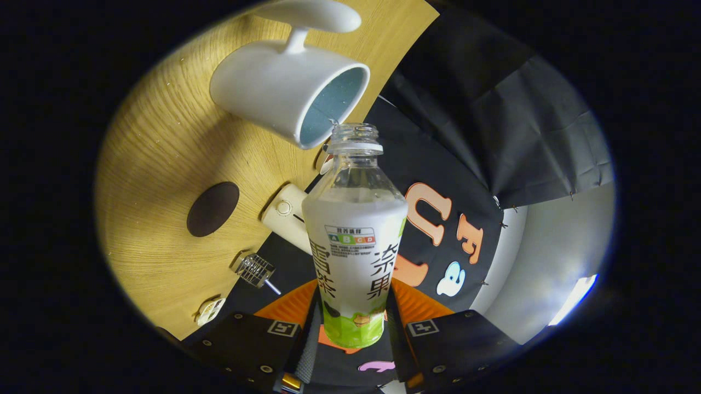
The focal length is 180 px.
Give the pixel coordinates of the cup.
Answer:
(285, 87)

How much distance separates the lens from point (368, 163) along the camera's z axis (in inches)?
3.55

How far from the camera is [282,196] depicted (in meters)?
0.393

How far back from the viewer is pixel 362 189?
0.270 feet

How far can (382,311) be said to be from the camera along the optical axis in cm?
10.8

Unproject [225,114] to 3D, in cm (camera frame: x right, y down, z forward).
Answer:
(-12.8, -10.3, 12.1)

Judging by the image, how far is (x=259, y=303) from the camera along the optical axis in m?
0.517

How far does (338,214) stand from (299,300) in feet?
0.251

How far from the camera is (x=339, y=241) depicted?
0.080 m

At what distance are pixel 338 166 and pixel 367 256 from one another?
5.4cm

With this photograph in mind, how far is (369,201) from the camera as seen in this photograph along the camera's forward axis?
0.078 metres

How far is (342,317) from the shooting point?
101mm

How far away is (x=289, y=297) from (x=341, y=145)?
11.4 centimetres

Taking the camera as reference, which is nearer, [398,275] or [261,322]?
[261,322]

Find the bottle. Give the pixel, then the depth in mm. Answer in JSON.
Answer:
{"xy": [355, 241], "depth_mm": 79}

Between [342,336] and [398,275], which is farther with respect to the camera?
[398,275]

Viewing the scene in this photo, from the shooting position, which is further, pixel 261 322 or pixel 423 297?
pixel 423 297

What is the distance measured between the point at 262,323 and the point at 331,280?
1.95 inches

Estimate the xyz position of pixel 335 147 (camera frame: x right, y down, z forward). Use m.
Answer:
(-0.009, -0.033, 0.088)
